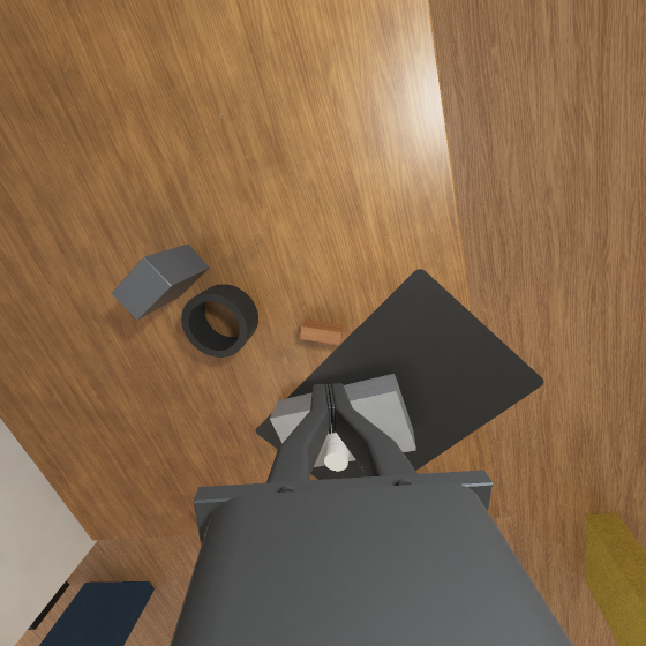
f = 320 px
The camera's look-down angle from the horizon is 66 deg.
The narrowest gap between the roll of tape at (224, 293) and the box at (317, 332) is 7 cm.
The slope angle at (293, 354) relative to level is 0 deg.
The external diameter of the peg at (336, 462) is 3 cm.
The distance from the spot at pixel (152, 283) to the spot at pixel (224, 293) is 9 cm.
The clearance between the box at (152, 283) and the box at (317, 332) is 16 cm.
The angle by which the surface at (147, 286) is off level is 0 deg.
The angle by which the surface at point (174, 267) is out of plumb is 0 deg.
